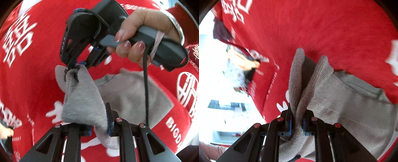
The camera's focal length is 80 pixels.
| sensor-to-point at (x=56, y=86) distance | 13.5 inches |
| the point at (x=90, y=124) depth value | 2.7 inches |
| depth reading for the point at (x=80, y=130) | 2.5 inches |
